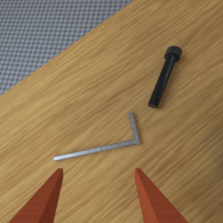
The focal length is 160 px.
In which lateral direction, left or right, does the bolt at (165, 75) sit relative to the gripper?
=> right
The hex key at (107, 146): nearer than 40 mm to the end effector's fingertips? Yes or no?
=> No
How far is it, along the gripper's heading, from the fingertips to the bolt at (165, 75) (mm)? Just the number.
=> 78
